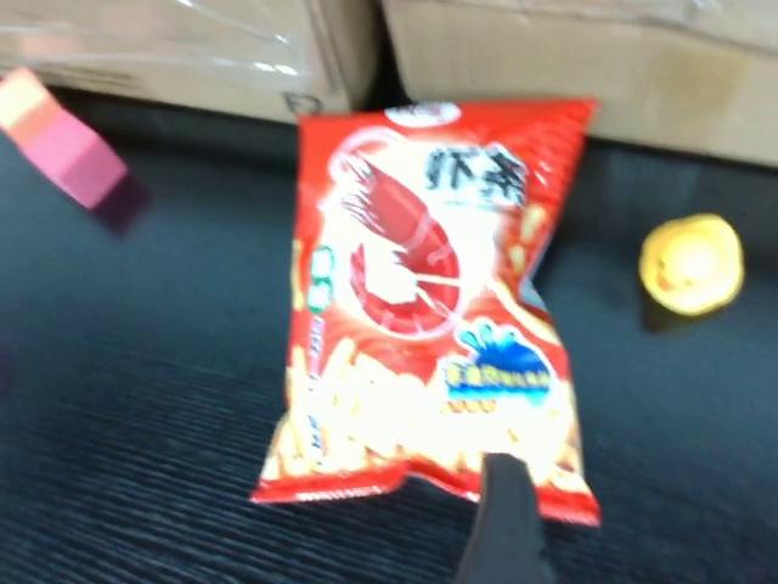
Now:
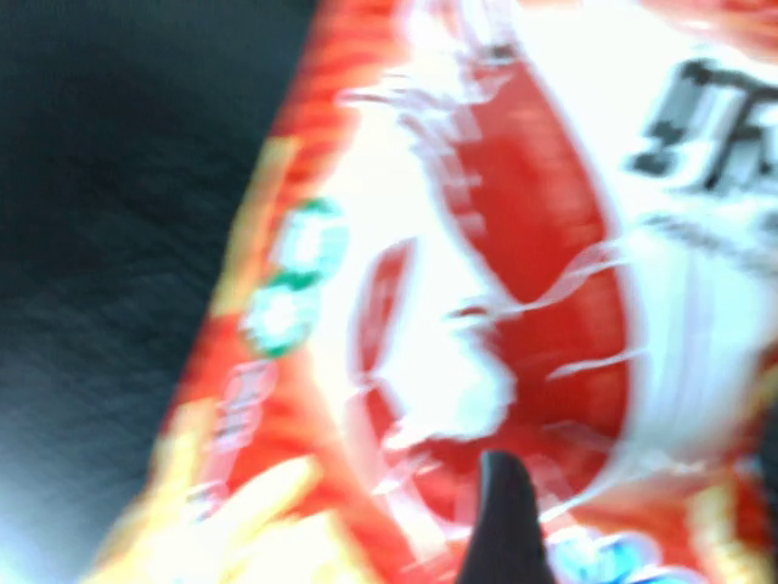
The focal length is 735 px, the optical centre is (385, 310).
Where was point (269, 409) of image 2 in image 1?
[326, 329]
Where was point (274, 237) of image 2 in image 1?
[307, 269]
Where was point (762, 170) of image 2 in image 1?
[469, 176]
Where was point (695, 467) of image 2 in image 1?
[493, 283]
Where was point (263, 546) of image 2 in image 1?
[342, 379]
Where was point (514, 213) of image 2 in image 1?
[393, 220]
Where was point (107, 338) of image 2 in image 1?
[242, 369]
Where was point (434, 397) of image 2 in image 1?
[387, 292]
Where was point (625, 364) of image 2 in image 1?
[449, 252]
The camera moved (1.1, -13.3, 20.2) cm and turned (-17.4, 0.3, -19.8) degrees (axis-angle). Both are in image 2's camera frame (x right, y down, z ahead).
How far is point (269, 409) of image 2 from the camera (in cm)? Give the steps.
Match in image 1: (326, 329)
Lens distortion: small
With the camera's turn undone = (326, 329) rotated by (17.4, -0.3, 19.8) degrees = (356, 82)
Shift in y = 82 - 409 = -327 px
Pixels from centre = 82 - 310 = -228 px
Depth = (focal length · move down - pixels from centre · move ahead) / shift = (735 · (-13.3) - (-228) · 20.2) / (-327) = (-9775.5 - (-4605.6)) / (-327) = -5169.9 / (-327) = 15.8 cm
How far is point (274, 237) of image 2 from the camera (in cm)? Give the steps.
Match in image 1: (307, 269)
Lens distortion: small
With the camera's turn undone = (307, 269) rotated by (17.4, -0.3, 19.8) degrees = (358, 11)
Shift in y = 11 - 237 = -226 px
Pixels from centre = 11 - 310 = -299 px
Depth = (focal length · move down - pixels from centre · move ahead) / shift = (735 · (-13.3) - (-299) · 20.2) / (-226) = (-9775.5 - (-6039.8)) / (-226) = -3735.7 / (-226) = 16.5 cm
